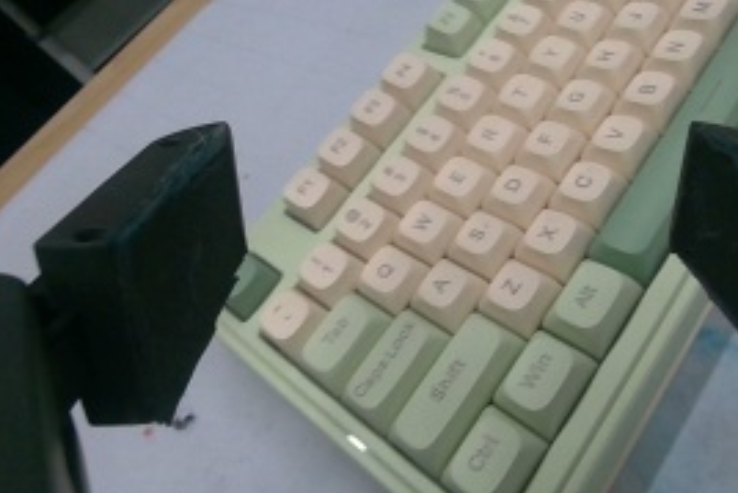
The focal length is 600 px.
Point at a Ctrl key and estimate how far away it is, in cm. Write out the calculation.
Position in the image: (502, 450)
Edges: (461, 445), (522, 486)
Apparent size = √((522 - 461)² + (486 - 445)²) = 73 px
Real size ≈ 1.7 cm
Depth = focal length · real size / apparent size = 600 · 1.7 / 73 = 14.0 cm
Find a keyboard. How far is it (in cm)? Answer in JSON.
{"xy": [464, 312], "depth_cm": 16.8}
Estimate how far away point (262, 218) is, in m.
0.218
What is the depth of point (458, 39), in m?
0.226
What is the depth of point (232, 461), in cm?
20.0
